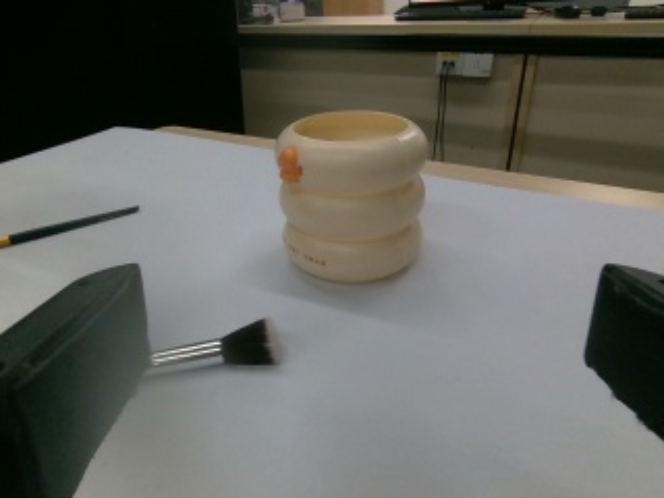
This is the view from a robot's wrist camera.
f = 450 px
Can you tell if the spot at pixel <488, 194> is closer to the camera than the spot at pixel <386, 353>?
no
Need the farther of the spot at pixel <476, 28> and the slender paintbrush at <46, 231> from the camera.
the spot at pixel <476, 28>
For the spot at pixel <623, 90> and the spot at pixel <548, 353>, how much farther from the camera is the first?
around 1.030m
What is the direct line distance between the slender paintbrush at <46, 231> and the spot at pixel <548, 353>?
around 0.403m
Say whether the spot at pixel <123, 326> is located less than 0.16m from the camera that shot this.
yes
